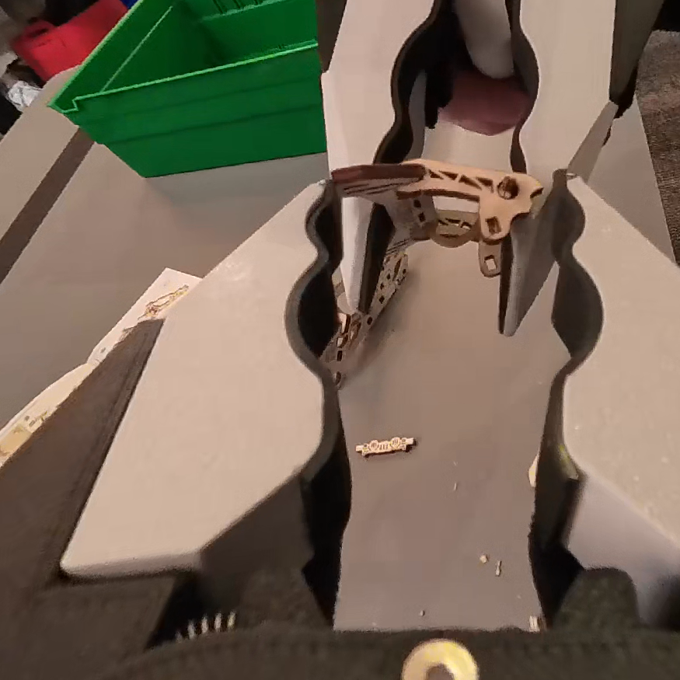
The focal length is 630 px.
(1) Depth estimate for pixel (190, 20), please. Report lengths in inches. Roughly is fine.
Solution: 26 in
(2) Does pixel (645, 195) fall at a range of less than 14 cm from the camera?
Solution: no
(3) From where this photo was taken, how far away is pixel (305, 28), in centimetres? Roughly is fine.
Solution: 62 cm
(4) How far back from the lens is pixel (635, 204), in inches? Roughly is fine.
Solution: 13 in
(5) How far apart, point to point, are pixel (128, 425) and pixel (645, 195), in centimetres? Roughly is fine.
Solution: 34 cm
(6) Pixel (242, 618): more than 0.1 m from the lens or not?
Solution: no
